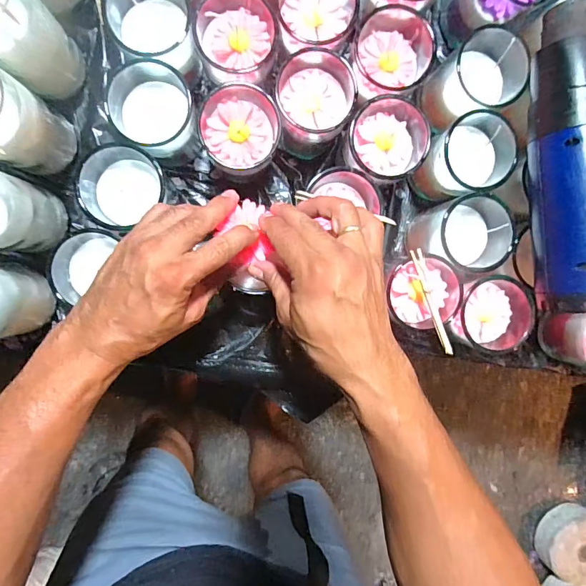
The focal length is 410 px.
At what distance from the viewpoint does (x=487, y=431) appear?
1253 mm

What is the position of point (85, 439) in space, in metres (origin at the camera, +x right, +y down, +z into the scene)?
(-0.580, 0.410, 1.141)

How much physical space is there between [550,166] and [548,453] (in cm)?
128.5

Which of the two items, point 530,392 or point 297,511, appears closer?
point 297,511

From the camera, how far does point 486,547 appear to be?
279 mm

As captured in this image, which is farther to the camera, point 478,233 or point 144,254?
point 478,233

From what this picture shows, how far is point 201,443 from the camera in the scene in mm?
1165

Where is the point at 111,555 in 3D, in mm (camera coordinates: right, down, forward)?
(-195, 282, 438)

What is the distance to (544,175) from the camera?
13.45 inches

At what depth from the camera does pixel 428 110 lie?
436 millimetres

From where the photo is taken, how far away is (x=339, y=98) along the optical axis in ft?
1.24

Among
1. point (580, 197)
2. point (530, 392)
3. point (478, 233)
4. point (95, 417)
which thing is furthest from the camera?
point (530, 392)

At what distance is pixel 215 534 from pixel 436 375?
0.93 m

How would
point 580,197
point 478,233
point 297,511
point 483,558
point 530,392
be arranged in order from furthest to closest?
point 530,392
point 297,511
point 478,233
point 580,197
point 483,558

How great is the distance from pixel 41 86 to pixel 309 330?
326 mm

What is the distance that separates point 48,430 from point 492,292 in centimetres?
39.2

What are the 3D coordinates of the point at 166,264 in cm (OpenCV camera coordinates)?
(-8.8, -1.9, 28.2)

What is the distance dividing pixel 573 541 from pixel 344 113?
1474 mm

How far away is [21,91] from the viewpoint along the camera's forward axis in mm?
327

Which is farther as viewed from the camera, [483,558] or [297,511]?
[297,511]

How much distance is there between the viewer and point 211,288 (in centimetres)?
33.3

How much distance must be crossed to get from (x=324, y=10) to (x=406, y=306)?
0.28 m

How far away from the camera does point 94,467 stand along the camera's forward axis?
1169mm
